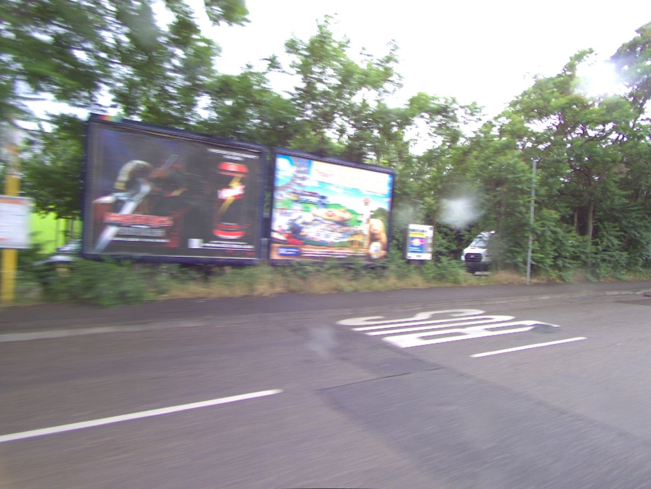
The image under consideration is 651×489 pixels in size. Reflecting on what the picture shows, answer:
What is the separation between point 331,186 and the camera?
10769 mm

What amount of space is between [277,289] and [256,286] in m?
0.49

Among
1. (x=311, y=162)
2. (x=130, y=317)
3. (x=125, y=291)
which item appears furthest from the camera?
(x=311, y=162)

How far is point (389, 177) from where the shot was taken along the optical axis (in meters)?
11.7

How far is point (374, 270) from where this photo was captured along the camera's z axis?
12112 millimetres

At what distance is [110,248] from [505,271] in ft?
39.6

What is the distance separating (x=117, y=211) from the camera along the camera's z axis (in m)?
8.35

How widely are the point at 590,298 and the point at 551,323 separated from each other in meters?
5.16

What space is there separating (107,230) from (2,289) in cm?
197

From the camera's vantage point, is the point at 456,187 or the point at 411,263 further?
the point at 456,187

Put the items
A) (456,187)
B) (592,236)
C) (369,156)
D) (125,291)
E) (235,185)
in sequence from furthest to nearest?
(592,236), (456,187), (369,156), (235,185), (125,291)

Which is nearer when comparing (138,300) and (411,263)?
(138,300)

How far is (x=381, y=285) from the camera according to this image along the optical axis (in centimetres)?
1098

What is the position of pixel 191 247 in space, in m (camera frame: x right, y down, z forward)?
(-3.04, 0.06, 9.12)

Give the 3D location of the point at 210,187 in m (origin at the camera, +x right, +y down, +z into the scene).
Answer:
(-2.64, -1.26, 9.26)

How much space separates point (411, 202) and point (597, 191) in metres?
10.7

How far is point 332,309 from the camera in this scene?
326 inches

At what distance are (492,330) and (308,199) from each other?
17.9 feet

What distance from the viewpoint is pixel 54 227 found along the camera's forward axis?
22.9m

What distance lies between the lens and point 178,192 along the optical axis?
29.3 feet

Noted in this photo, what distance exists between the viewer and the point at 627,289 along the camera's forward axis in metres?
14.1

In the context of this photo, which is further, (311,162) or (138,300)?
(311,162)

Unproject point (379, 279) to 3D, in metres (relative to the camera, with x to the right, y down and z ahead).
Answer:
(1.51, 0.94, 11.31)
